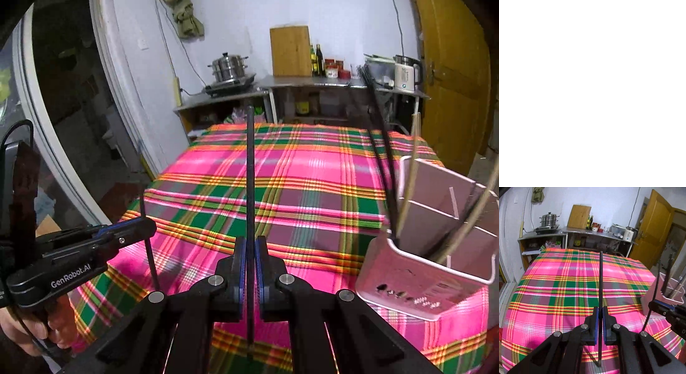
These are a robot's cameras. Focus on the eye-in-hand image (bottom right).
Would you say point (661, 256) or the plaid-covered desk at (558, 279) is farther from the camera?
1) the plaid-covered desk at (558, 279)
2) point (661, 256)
2)
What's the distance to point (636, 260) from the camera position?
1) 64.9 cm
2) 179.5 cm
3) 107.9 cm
1)
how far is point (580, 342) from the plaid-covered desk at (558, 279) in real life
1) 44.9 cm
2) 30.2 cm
2)
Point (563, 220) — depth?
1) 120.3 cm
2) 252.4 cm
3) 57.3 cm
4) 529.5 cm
1)
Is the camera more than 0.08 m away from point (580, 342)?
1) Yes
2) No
2)
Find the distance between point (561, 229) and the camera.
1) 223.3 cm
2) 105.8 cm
2)
